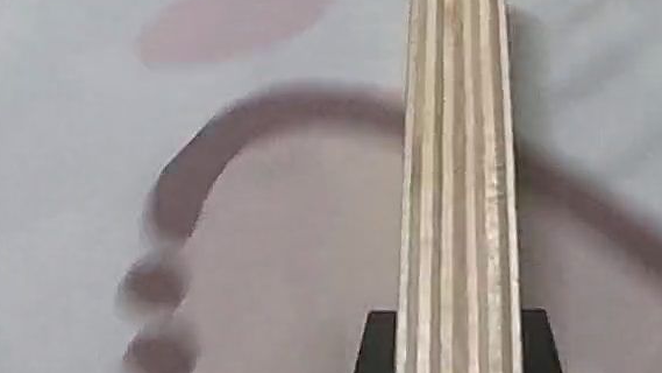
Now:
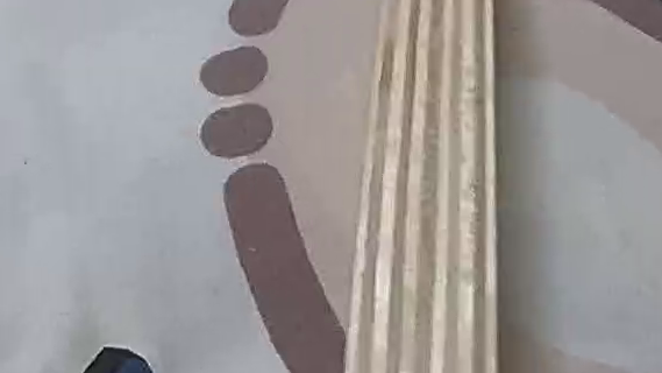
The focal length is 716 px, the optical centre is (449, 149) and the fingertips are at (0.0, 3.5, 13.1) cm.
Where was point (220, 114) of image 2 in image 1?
[145, 334]
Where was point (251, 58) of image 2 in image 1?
[175, 266]
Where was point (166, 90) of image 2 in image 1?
[90, 304]
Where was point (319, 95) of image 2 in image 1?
[244, 313]
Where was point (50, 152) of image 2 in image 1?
out of view
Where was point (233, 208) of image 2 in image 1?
out of view
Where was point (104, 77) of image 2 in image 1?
[27, 283]
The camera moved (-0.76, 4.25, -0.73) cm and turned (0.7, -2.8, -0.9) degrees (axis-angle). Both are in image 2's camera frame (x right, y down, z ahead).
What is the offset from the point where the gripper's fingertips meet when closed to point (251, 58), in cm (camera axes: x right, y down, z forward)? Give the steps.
Same point in image 1: (175, 266)
Lens distortion: large, but it mostly cancels out here
Corrected for the turn = (175, 266) rotated by (-0.7, 2.8, 0.9) degrees = (212, 269)
Shift in y = 269 − 58 = 211 px
Pixels from centre = 269 − 149 = 120 px
Depth = (focal length × move down − pixels from centre × move ahead) / shift = (716 × 4.25 − 120 × (-0.73)) / 211 = (3043 − (-87.6)) / 211 = 3130.6 / 211 = 14.8 cm
Right of the camera = (x − centre x) × depth / focal length = (251 − 449) × 14.8 / 716 = -4.1 cm
Down from the camera = (y − centre y) × depth / focal length = (58 − 149) × 14.8 / 716 = -1.9 cm
Offset = (right, down, depth) − fingertips = (-4.1, -1.9, 14.8) − (0.0, 3.5, 13.1) = (-4.1, -5.4, 1.7) cm
Would the fingertips close on that exact spot? no
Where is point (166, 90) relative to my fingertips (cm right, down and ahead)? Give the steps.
Same point in image 1: (90, 304)
Lens distortion: too large to triangulate
Estimated depth ≈ 13.5 cm
Right of the camera ≈ -5.6 cm
Down from the camera ≈ -1.2 cm
Offset = (right, down, depth) − fingertips = (-5.6, -1.2, 13.5) − (0.0, 3.5, 13.1) = (-5.6, -4.7, 0.4) cm
Would the fingertips close on that exact spot? no
